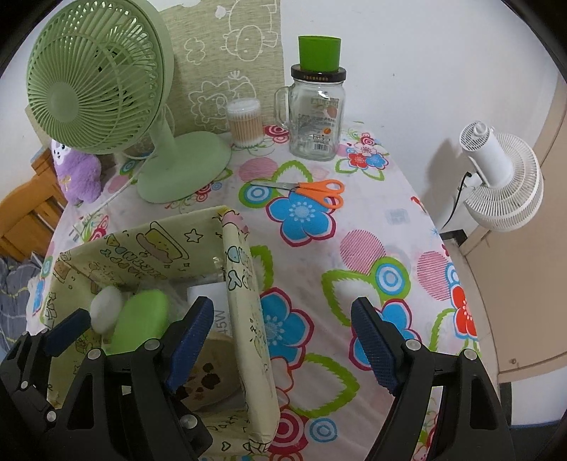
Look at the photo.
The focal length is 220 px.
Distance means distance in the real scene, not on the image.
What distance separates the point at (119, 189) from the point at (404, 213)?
48.1 cm.
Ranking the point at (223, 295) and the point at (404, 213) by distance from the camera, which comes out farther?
The point at (404, 213).
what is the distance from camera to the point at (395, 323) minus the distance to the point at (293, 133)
-10.7 cm.
